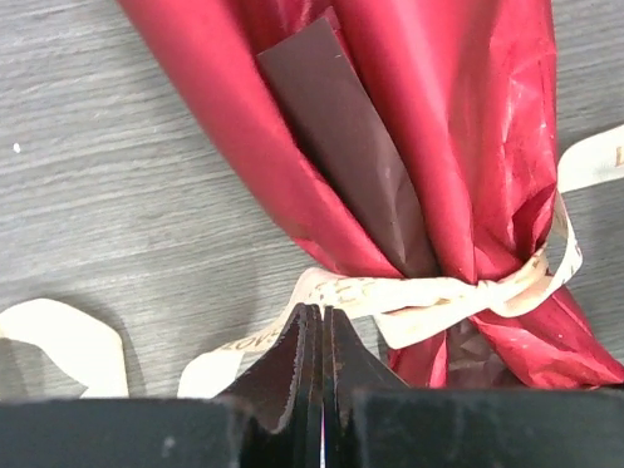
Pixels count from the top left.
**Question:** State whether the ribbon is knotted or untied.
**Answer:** Knotted

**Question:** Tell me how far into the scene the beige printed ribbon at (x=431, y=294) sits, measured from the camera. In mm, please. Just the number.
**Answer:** 169

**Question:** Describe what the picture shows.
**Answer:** A dark gripper is positioned over a cream printed ribbon knotted around gathered shiny red material with a dark brown strip, on a grey wood-grain surface.

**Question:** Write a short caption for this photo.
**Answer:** Red wrapping tied with ribbon

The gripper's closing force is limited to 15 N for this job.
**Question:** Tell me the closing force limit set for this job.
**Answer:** The closing force limit is 15 N.

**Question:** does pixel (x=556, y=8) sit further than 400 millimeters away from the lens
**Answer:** No

